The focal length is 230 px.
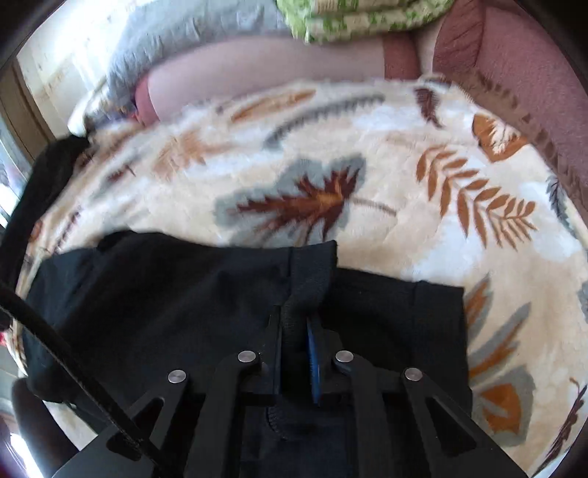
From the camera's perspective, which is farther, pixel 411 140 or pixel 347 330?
pixel 411 140

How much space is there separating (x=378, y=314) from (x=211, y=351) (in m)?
0.10

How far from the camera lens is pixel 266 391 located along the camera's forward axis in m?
0.06

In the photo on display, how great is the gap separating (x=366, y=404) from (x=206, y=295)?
122mm

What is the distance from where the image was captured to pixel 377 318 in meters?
0.12

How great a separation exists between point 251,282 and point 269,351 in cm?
6.7

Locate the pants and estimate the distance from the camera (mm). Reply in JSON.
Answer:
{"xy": [183, 294], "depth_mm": 149}

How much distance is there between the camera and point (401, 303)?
0.12m

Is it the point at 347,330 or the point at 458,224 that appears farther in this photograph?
the point at 458,224

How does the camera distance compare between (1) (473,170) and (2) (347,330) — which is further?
(1) (473,170)

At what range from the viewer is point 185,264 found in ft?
0.54

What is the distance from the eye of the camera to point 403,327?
4.37 inches

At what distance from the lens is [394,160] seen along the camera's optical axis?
19.3 centimetres

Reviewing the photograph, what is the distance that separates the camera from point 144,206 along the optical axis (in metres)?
0.24

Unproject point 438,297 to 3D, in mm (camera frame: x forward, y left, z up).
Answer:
(114, -89, -26)

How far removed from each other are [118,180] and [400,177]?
434 millimetres

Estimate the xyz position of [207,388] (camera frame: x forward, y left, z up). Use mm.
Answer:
(63, 28, -45)

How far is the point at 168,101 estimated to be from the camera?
0.44 metres
